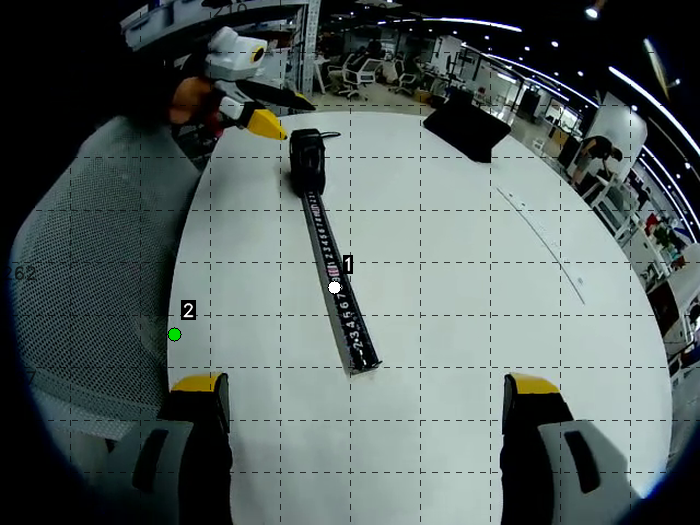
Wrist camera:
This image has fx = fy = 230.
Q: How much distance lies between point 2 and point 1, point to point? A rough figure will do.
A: The distance of point 2 from point 1 is about 18 centimeters.
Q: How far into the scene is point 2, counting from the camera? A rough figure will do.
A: The range from the camera to point 2 is 18 centimeters.
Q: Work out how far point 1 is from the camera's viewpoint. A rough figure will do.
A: Point 1 is at a depth of 22 centimeters.
